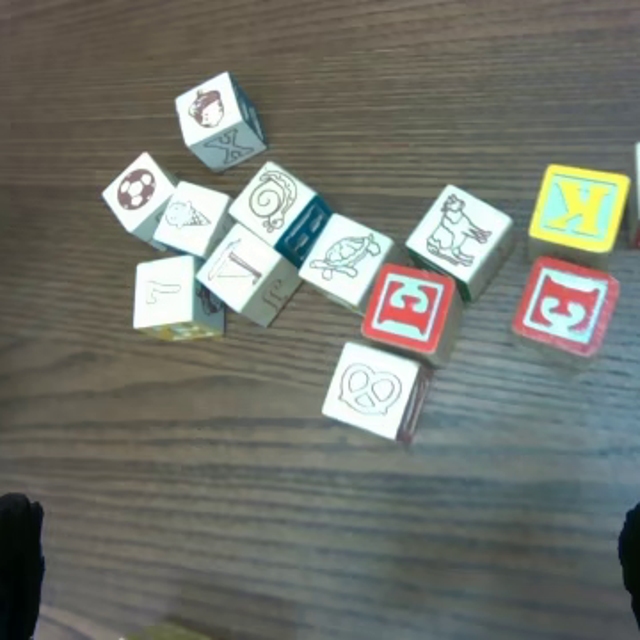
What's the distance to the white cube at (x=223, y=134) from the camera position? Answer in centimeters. Estimated at 27.1 centimeters.
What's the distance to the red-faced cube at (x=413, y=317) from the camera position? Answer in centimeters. Estimated at 21.5 centimeters.
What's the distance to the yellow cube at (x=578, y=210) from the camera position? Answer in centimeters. Estimated at 20.7 centimeters.
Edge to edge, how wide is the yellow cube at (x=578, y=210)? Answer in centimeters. That'd be about 2.9 centimeters.
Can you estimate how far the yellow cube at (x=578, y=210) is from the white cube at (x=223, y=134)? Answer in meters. About 0.163 meters apart.
